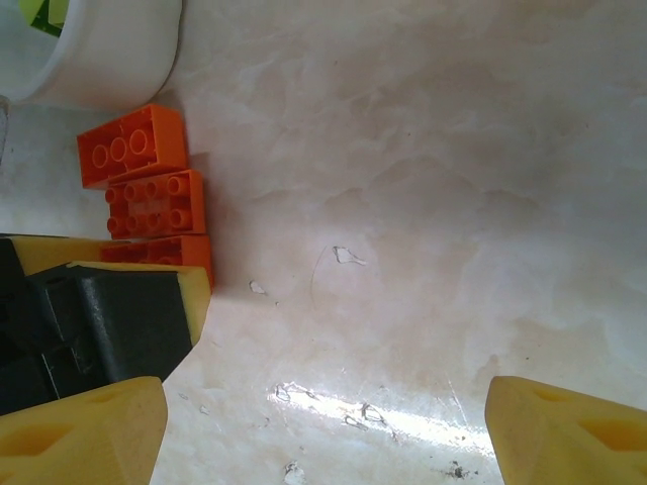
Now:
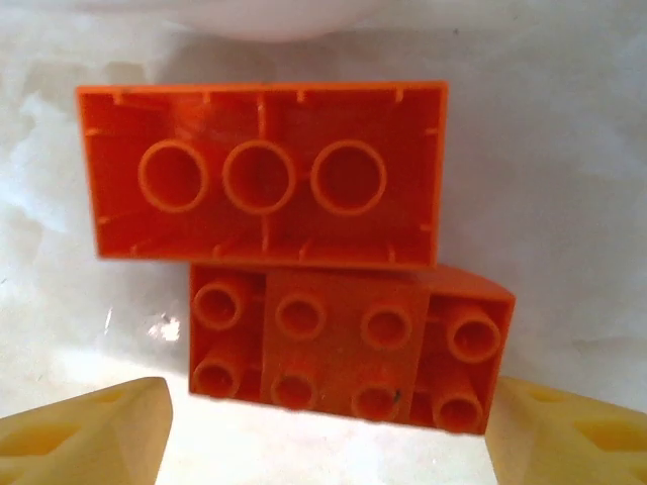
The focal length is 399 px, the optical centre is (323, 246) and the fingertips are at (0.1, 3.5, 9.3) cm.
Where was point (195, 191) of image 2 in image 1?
[105, 159]
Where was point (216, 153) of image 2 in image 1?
[109, 145]
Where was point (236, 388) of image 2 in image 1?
[117, 226]
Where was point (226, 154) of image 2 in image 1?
[111, 144]
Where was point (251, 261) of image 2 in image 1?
[117, 176]
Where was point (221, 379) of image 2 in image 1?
[113, 223]
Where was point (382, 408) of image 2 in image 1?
[155, 221]
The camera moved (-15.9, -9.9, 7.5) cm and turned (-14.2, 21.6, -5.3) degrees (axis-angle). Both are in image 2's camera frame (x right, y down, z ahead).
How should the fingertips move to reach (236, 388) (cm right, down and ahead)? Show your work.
Same point in image 1: (117, 226)
Lens distortion: small
Corrected for the turn = (117, 226) rotated by (14.2, -21.6, 5.3) degrees = (-150, 58)
Parallax in x = -150 - 236 = -386 px
Pixels from centre = -150 - 323 = -473 px
Depth = (focal length · move right - pixels from centre · move ahead) / parallax = (399 · (-15.9) - (-473) · 7.5) / (-386) = (-6344.1 - (-3547.5)) / (-386) = -2796.6 / (-386) = 7.2 cm
Right of the camera = (x - centre x) · depth / focal length = (236 - 323) · 7.2 / 399 = -1.6 cm
Down from the camera = (y - centre y) · depth / focal length = (388 - 246) · 7.2 / 399 = 2.6 cm
Offset = (right, down, depth) - fingertips = (-1.6, 2.6, 7.2) - (0.1, 3.5, 9.3) = (-1.7, -0.9, -2.1) cm
Is that point where the fingertips would close? maybe
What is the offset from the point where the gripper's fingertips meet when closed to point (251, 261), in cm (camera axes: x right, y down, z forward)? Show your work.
Same point in image 1: (117, 176)
Lens distortion: small
Corrected for the turn = (117, 176) rotated by (14.2, -21.6, 5.3) degrees = (-159, -22)
Parallax in x = -159 - 251 = -410 px
Pixels from centre = -159 - 323 = -482 px
Depth = (focal length · move right - pixels from centre · move ahead) / parallax = (399 · (-15.9) - (-482) · 7.5) / (-410) = (-6344.1 - (-3615)) / (-410) = -2729.1 / (-410) = 6.7 cm
Right of the camera = (x - centre x) · depth / focal length = (251 - 323) · 6.7 / 399 = -1.2 cm
Down from the camera = (y - centre y) · depth / focal length = (261 - 246) · 6.7 / 399 = 0.3 cm
Offset = (right, down, depth) - fingertips = (-1.2, 0.3, 6.7) - (0.1, 3.5, 9.3) = (-1.3, -3.2, -2.6) cm
Is that point where the fingertips would close? no
